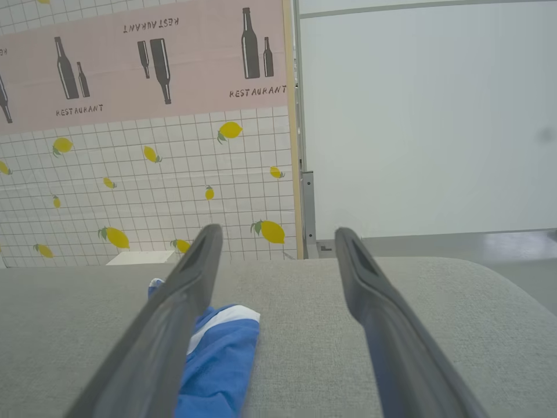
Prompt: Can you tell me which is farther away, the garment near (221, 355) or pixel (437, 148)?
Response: Pixel (437, 148) lies farther out.

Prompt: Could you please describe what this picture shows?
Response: Two dark gripper fingers reach over a grey surface with a blue and white piece of fabric on it, in front of a patterned panel with lemons and bottles and a plain white panel.

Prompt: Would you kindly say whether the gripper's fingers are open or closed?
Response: The gripper's fingers are open, with a gap between them.

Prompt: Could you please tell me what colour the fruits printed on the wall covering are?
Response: The printed fruits are yellow.

